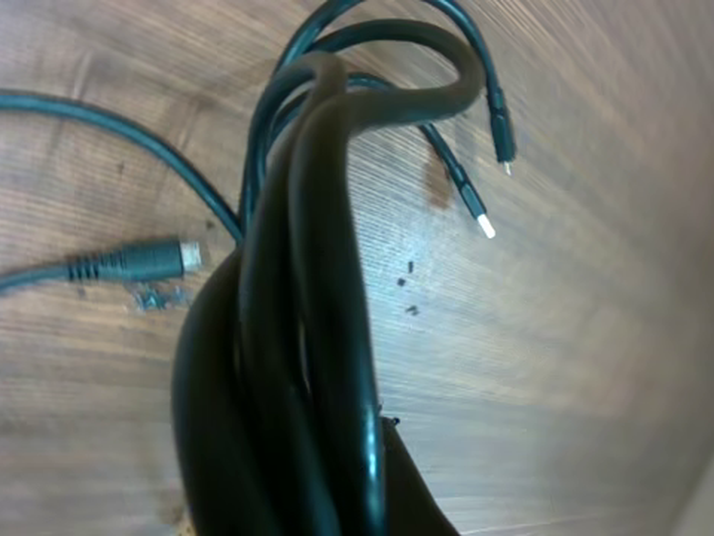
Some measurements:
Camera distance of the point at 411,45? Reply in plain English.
The point at 411,45 sits 21.9 centimeters from the camera.

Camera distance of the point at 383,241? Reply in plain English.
The point at 383,241 sits 24.8 centimeters from the camera.

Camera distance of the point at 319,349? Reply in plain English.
The point at 319,349 sits 6.4 centimeters from the camera.

